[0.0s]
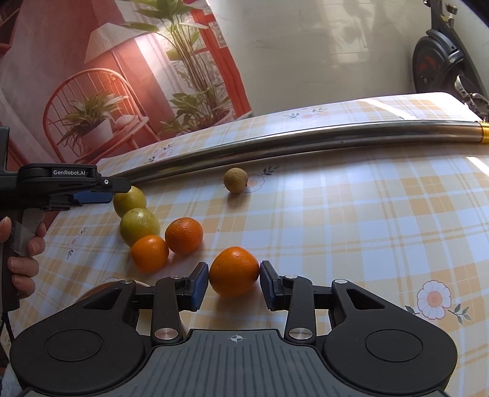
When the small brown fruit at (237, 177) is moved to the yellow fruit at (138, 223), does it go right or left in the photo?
left
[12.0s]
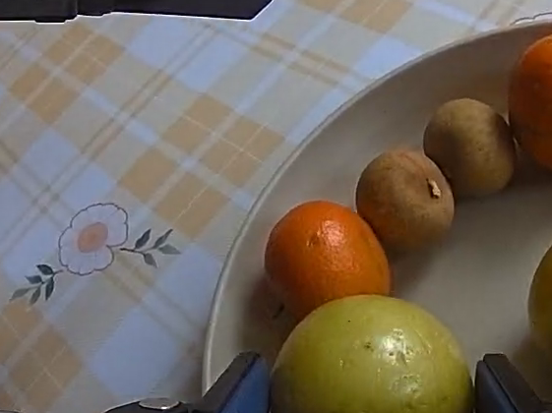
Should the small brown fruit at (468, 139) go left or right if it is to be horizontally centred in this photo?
left
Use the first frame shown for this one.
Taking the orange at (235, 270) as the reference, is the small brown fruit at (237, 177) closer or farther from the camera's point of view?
farther
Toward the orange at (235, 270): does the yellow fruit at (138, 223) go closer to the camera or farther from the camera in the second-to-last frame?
closer
